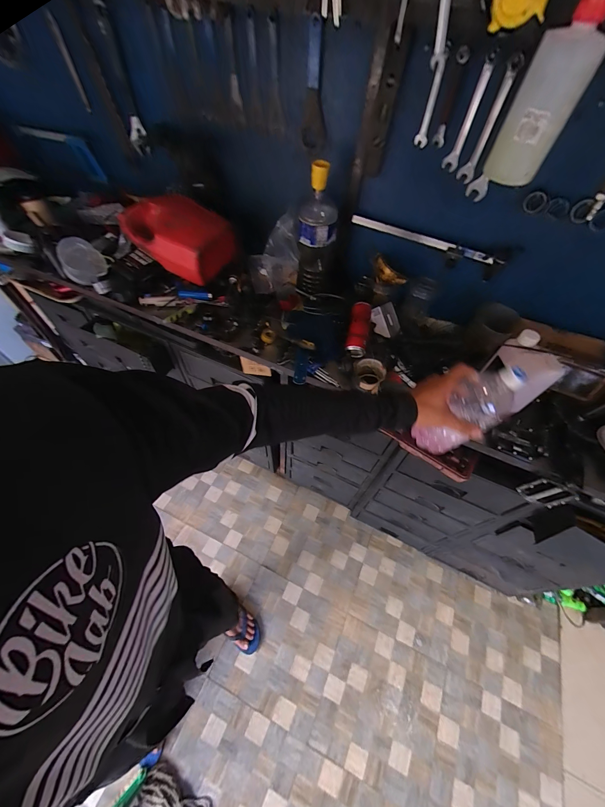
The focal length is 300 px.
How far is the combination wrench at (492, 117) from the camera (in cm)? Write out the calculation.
Edges: (516, 55), (475, 192)
Real span across the view ≈ 28.0 cm
Apparent span = √((516 - 475)² + (192 - 55)²) = 143 px
Distance from the camera = focal length × real span / apparent span = 300 × 28.0 / 143 = 58.7 cm
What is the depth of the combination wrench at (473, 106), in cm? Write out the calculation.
Edges: (492, 50), (447, 171)
Real span across the view ≈ 25.4 cm
Apparent span = √((492 - 447)² + (171 - 50)²) = 129 px
Distance from the camera = focal length × real span / apparent span = 300 × 25.4 / 129 = 59.1 cm
